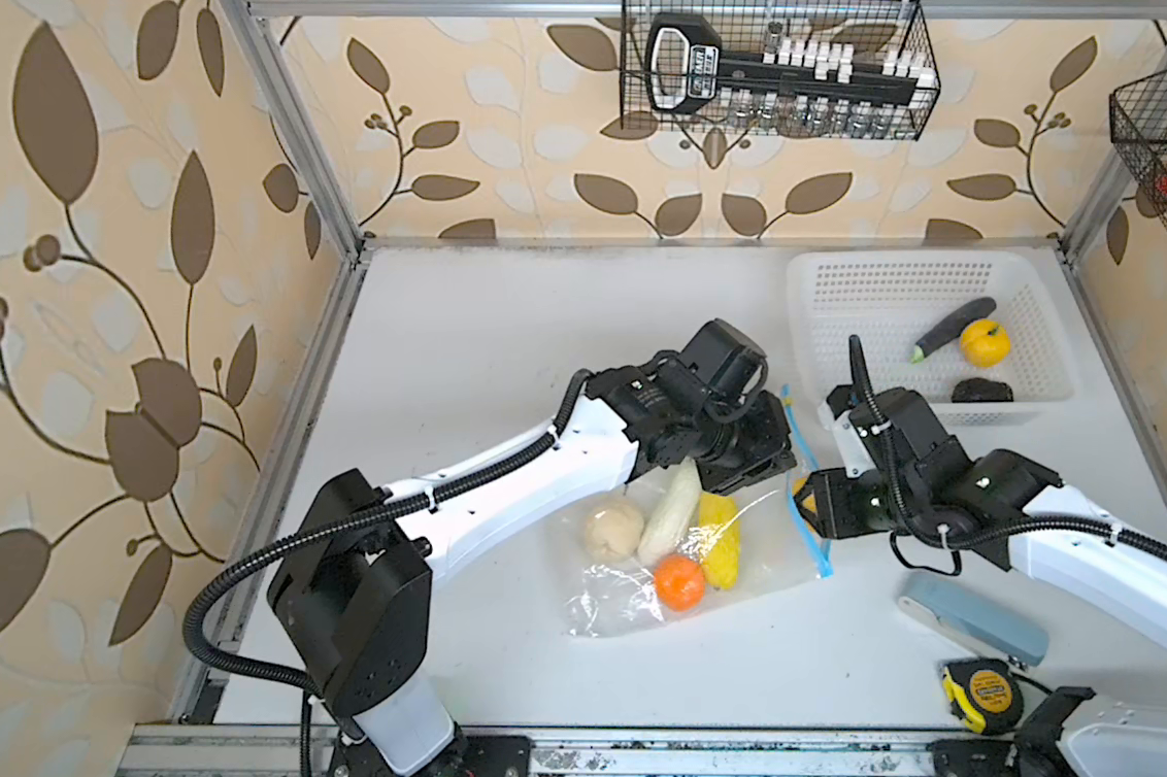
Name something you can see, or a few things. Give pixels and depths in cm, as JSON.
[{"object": "orange toy fruit", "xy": [680, 580], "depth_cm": 83.6}, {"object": "clear zip bag blue zipper", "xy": [666, 549], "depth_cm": 87.8}, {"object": "yellow orange with green stem", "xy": [986, 343], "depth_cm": 102.5}, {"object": "beige potato toy", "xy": [614, 532], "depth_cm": 87.1}, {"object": "black tool in wire basket", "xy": [691, 66], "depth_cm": 85.5}, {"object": "dark eggplant toy", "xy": [968, 390], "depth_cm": 99.2}]
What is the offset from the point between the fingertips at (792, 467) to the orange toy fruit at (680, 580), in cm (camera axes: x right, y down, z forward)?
-11.6, 13.2, 3.9
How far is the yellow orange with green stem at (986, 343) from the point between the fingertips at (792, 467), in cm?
39.7
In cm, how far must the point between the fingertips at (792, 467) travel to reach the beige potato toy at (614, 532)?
22.4
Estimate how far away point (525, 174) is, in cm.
116.2
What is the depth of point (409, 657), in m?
0.473
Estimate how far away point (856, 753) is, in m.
0.778
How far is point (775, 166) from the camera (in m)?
1.148
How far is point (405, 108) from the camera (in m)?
1.076
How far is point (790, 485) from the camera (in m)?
0.790
